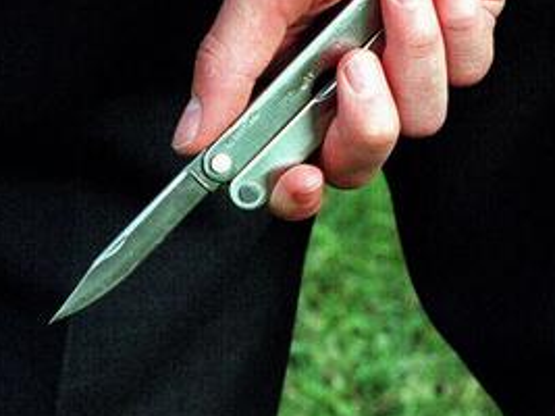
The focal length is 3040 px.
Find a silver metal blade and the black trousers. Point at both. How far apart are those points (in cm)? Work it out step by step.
Silver metal blade: at (138, 238), depth ≈ 111.3 cm
Black trousers: at (522, 217), depth ≈ 121.9 cm
Gap across the image ≈ 14.9 cm
Depth gap = 121.9 - 111.3 = 10.6 cm
Straight-line distance = √(gap across the image² + depth gap²) = √(14.9² + 10.6²) = 18.3 cm
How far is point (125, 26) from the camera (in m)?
1.195
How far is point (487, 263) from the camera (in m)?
1.229
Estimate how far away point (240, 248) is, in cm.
123.6
